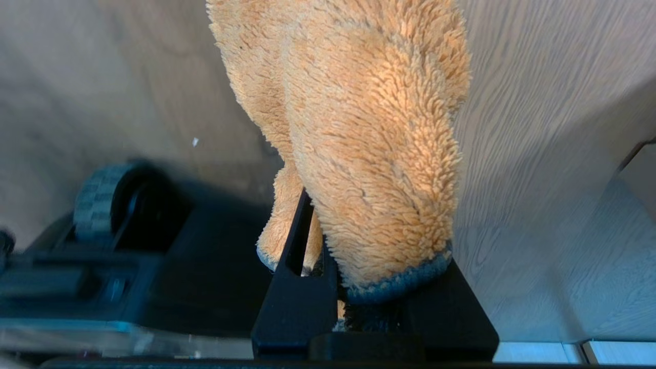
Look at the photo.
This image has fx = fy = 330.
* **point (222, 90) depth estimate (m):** 0.394
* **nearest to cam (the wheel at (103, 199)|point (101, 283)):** point (101, 283)
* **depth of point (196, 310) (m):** 0.346
